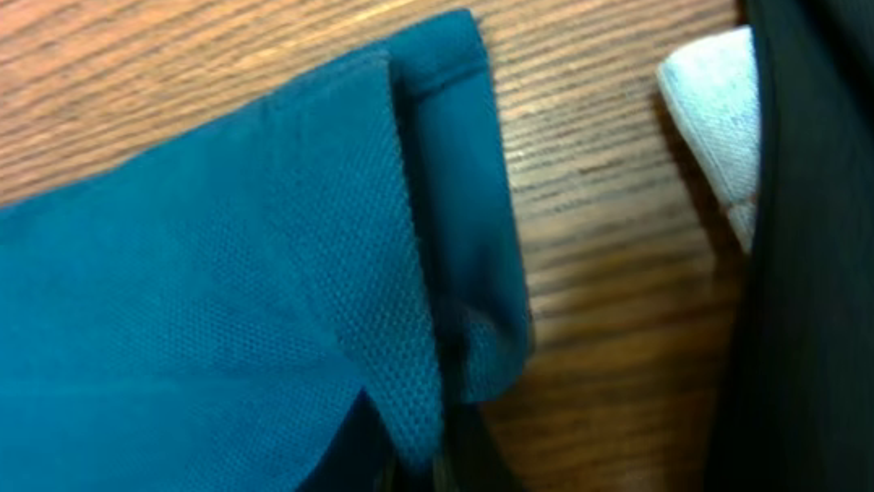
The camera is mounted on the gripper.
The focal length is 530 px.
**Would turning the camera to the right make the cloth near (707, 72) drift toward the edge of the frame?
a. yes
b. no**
b

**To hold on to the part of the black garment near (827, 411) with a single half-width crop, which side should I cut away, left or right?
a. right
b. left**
b

